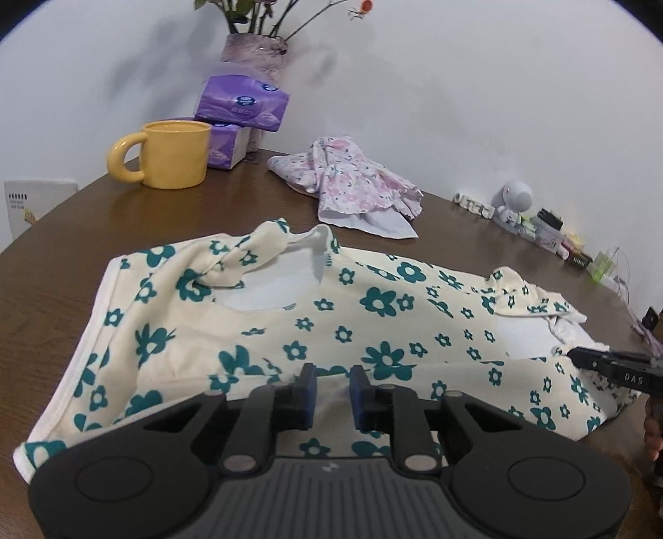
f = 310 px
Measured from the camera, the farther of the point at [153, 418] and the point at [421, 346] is the point at [421, 346].
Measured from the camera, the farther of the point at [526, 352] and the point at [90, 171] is the point at [90, 171].
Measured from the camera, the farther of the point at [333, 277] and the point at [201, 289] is the point at [333, 277].
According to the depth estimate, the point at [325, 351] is 19.6 cm from the camera.
